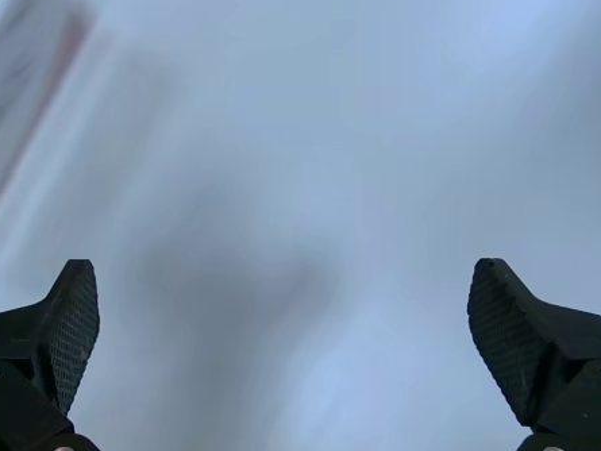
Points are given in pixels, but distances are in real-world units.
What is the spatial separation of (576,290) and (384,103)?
0.547 ft

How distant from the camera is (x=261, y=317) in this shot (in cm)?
34.8

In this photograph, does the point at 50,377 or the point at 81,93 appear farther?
the point at 81,93

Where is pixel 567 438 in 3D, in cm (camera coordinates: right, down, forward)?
(4.0, 3.2, 9.2)

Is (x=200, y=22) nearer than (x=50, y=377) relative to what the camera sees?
No

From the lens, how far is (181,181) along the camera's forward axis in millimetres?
335

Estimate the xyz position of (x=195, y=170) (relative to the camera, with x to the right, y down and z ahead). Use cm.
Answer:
(-6.2, -3.1, 33.6)

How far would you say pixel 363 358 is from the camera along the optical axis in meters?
0.360

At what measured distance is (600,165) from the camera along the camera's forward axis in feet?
1.272

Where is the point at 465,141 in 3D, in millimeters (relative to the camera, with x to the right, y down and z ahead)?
(99, -51, 373)

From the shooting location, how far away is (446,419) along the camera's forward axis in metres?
0.369

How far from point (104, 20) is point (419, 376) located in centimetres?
28.3

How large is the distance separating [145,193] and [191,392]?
0.119m

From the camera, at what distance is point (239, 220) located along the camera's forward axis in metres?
0.342

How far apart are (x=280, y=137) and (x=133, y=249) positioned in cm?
10.8

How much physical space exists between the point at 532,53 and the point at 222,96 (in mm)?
195

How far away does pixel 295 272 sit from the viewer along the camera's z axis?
0.353 meters

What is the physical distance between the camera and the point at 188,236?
0.335 m

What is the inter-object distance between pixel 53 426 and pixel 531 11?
38.3 centimetres

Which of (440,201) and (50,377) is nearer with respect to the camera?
(50,377)

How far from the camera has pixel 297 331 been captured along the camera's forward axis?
1.156ft
